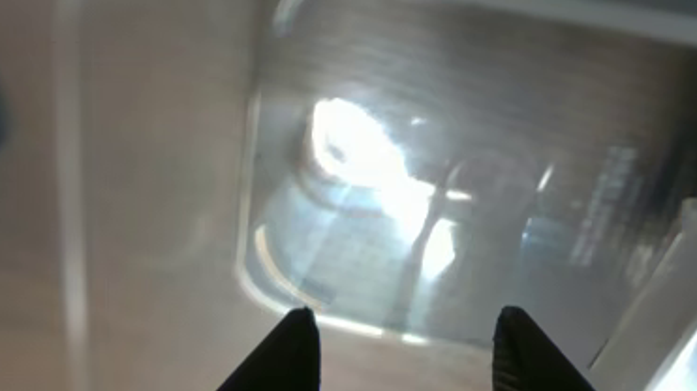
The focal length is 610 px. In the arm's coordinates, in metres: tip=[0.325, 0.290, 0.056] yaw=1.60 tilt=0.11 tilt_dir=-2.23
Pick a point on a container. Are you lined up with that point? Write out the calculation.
Container: at (220, 91)
Spot straight below the gripper: (429, 180)
Gap right in the image ≈ -0.052 m
Gap up in the image ≈ 0.022 m
Image right, in the arm's axes = (cos(yaw), sin(yaw)) = (cos(1.60), sin(1.60)) = (-0.029, 1.000)
Image up, in the arm's axes = (-sin(yaw), cos(yaw)) = (-1.000, -0.029)
Move = gap right × image right + gap up × image up = -0.052 × (-0.029, 1.000) + 0.022 × (-1.000, -0.029) = (-0.020, -0.053) m
Goal = tip + move = (0.325, 0.290) + (-0.020, -0.053) = (0.305, 0.237) m
Length of the move = √((-0.020)² + (-0.053)²) = 0.057 m
Lined up (within 0.02 m)? 0.057 ≥ 0.02, so no
